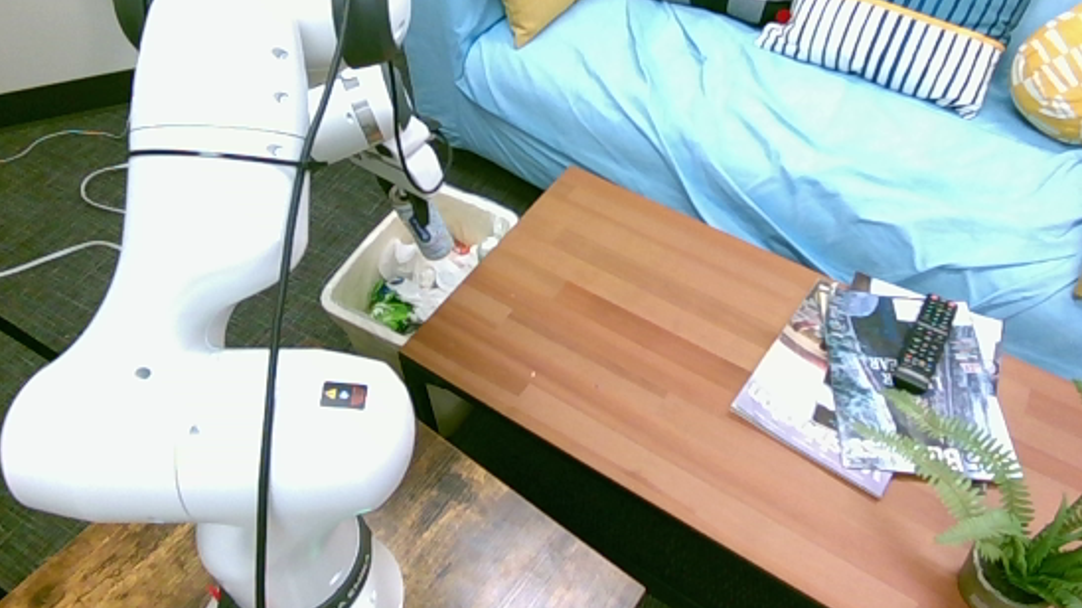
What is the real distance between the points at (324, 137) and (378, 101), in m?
0.078
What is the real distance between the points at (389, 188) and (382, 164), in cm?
7.4
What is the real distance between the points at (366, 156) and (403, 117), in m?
0.216
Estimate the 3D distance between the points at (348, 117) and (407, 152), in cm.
13.3
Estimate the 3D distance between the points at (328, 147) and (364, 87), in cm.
8.5
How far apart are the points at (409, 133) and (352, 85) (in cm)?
13.5
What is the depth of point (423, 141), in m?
1.093
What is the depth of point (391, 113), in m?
0.975
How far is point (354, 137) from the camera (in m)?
0.972
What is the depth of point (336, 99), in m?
0.960
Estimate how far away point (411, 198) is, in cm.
118.2
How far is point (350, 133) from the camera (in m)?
0.967
